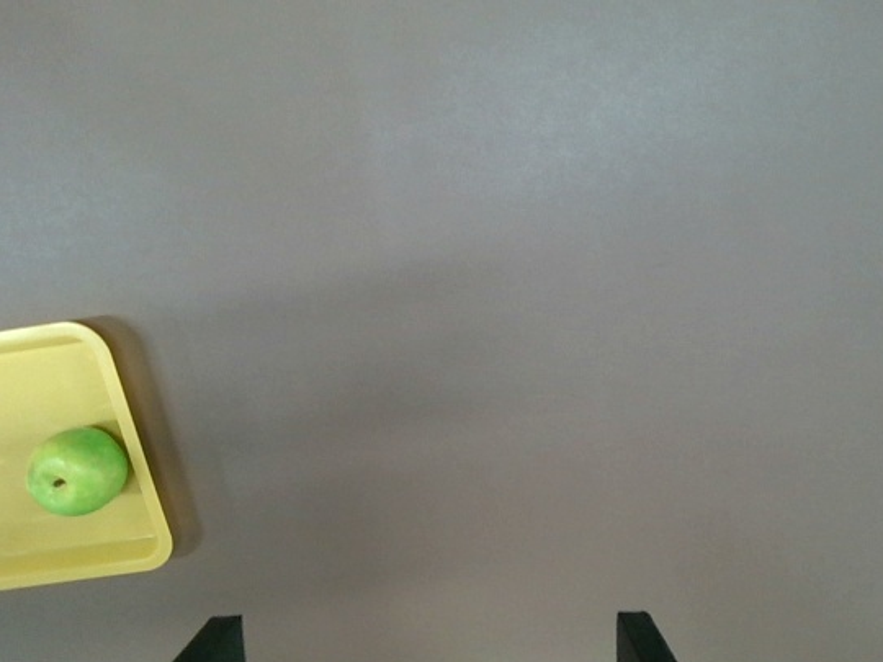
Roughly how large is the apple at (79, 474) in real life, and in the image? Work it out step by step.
True span ~ 7.9 cm
Endpoints: (49, 438), (105, 506)
Span in the image = sqrt((105 - 49)**2 + (506 - 438)**2) = 88 px
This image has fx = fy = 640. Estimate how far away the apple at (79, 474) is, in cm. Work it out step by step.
Depth = focal length * true span / span in the image = 640 * 7.9 / 88 = 57.5 cm
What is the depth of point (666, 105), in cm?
53.6
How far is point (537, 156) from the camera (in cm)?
55.0
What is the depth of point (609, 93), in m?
0.534
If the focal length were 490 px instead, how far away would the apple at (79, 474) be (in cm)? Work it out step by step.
Depth = focal length * true span / span in the image = 490 * 7.9 / 88 = 44.0 cm
